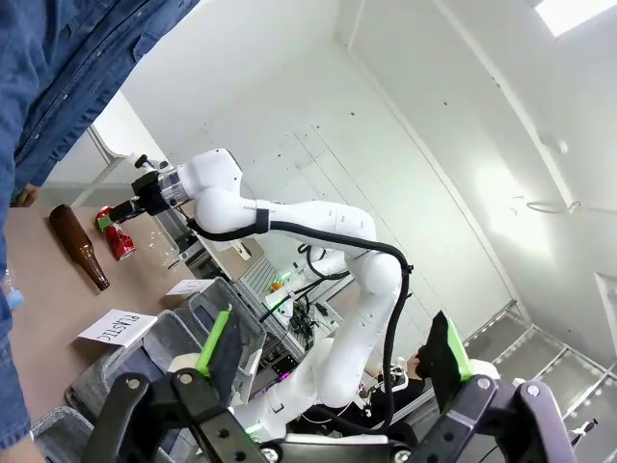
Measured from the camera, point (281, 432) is 0.9 meters away.
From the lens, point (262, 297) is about 2.1 meters away.
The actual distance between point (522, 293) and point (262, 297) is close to 2.7 meters.
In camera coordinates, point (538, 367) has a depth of 2.6 meters.
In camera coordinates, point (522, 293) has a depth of 3.1 meters.
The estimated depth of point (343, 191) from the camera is 3.2 meters.
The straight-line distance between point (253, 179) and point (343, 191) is 0.8 meters.
